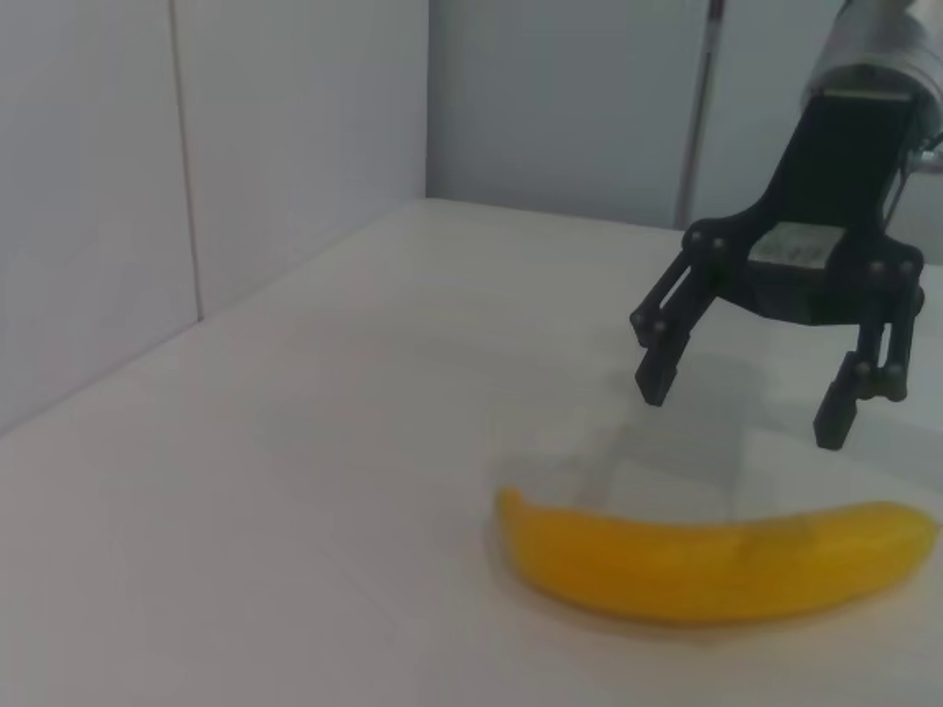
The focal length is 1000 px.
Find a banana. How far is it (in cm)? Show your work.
Location: (711, 566)
Edge pixels: (508, 555), (917, 567)
Apparent size = sqrt((917 - 508)^2 + (567 - 555)^2) = 409 px
Actual size ≈ 16.6 cm
Depth = focal length * actual size / apparent size = 1000 * 16.6 / 409 = 40.6 cm
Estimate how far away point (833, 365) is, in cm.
60.4
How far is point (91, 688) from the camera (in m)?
0.358
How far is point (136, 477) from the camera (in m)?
0.485
